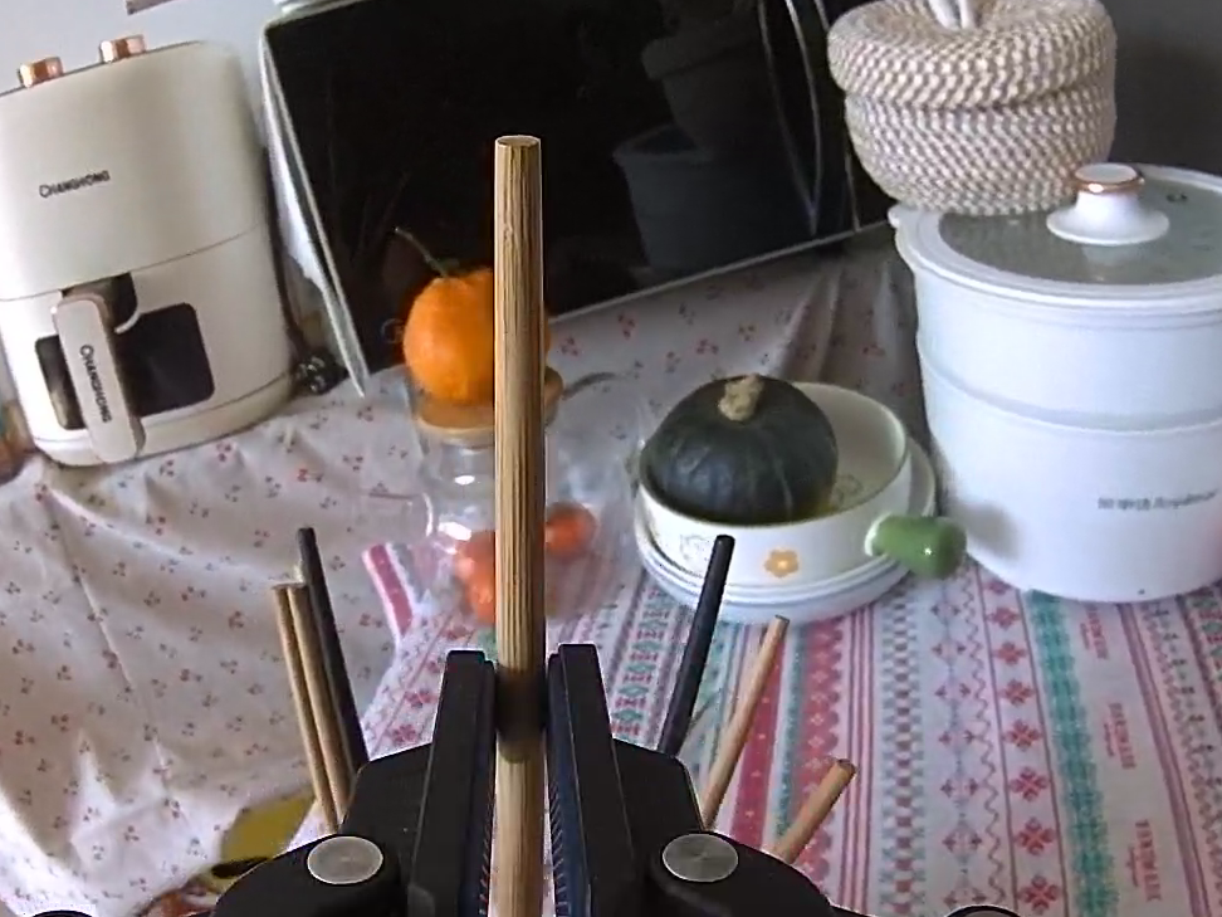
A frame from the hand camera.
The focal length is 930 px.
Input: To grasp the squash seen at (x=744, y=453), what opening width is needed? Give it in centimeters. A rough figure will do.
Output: 11
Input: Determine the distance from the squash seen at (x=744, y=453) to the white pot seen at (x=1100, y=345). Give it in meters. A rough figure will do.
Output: 0.19
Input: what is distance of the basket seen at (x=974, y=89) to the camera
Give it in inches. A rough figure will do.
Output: 16
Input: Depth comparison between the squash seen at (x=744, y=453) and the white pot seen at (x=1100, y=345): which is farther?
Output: squash
